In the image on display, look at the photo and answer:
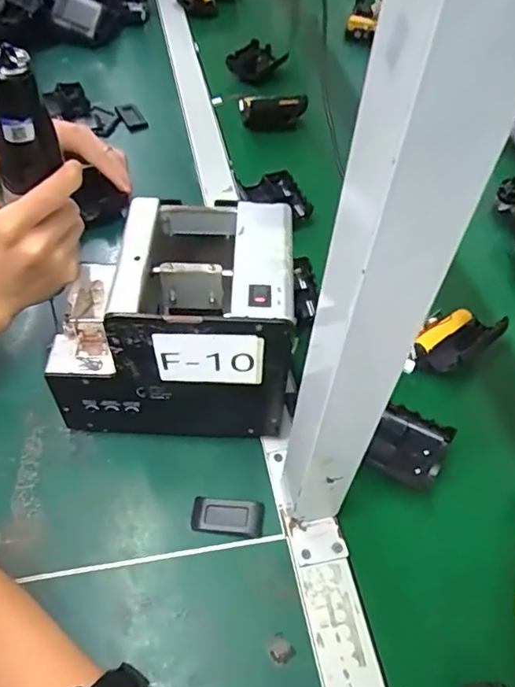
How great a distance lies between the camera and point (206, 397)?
0.42 m

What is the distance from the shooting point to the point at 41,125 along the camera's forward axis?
405 mm

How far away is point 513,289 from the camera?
2.053ft

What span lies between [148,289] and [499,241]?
1.525 ft

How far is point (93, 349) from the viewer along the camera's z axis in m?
0.42

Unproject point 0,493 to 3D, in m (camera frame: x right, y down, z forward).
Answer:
(-0.209, 0.124, 0.424)

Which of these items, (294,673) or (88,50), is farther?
(88,50)

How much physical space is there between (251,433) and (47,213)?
233 mm

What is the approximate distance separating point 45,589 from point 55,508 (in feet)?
0.21

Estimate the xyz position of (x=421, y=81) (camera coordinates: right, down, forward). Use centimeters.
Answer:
(4.7, -7.3, 17.2)

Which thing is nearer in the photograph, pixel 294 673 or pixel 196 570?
pixel 294 673

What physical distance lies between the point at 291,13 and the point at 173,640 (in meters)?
1.46

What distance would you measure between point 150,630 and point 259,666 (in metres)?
0.08

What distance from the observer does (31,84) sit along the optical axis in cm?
37.0

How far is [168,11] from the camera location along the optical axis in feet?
3.27

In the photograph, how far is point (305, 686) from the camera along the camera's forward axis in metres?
0.34

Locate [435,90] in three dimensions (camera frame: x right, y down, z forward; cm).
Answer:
(5.1, -7.1, 17.2)

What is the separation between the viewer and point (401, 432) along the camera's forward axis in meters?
0.47

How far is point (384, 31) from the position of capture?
0.618 ft

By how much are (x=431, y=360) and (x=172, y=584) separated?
0.997 feet

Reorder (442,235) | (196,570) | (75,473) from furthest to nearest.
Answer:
(75,473) → (196,570) → (442,235)

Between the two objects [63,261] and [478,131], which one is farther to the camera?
[63,261]

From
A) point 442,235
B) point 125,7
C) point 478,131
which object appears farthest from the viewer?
point 125,7
